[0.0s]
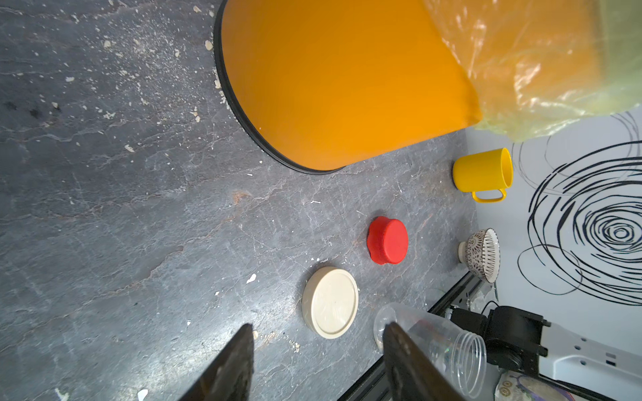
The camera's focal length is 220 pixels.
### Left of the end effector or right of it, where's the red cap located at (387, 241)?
right

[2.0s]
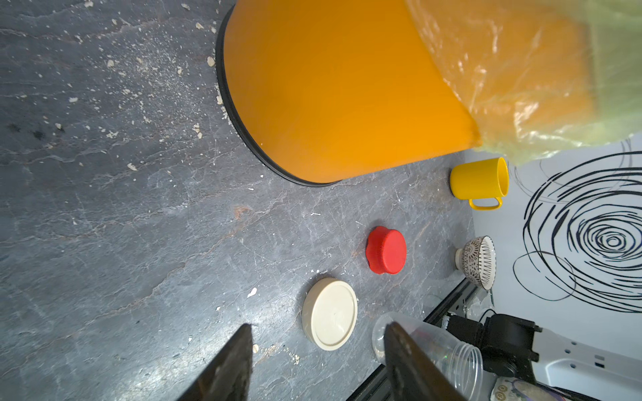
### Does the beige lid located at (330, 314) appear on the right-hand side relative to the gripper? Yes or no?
yes

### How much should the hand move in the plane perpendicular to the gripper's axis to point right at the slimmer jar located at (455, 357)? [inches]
7 to the right; 8 down

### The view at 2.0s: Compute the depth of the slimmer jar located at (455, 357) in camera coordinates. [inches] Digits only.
11

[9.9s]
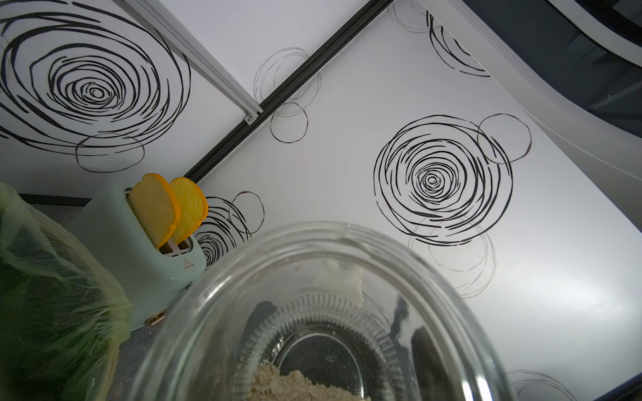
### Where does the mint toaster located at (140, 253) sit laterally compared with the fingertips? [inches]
12 to the left

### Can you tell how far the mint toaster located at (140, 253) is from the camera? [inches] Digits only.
15

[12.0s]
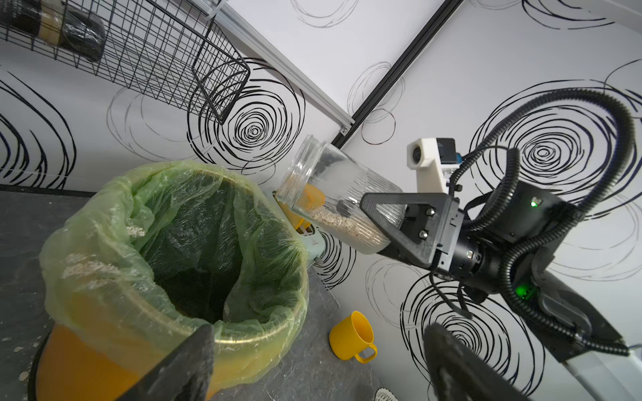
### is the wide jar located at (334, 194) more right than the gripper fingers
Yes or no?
yes

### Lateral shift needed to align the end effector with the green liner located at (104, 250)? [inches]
6 to the left

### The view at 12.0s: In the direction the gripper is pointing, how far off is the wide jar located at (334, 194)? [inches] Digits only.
5

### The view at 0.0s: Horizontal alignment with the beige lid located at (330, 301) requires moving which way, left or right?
right

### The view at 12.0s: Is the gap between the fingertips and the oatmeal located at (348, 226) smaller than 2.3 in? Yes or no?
no

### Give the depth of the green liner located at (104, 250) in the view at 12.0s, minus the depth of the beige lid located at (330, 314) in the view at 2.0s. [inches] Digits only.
-5

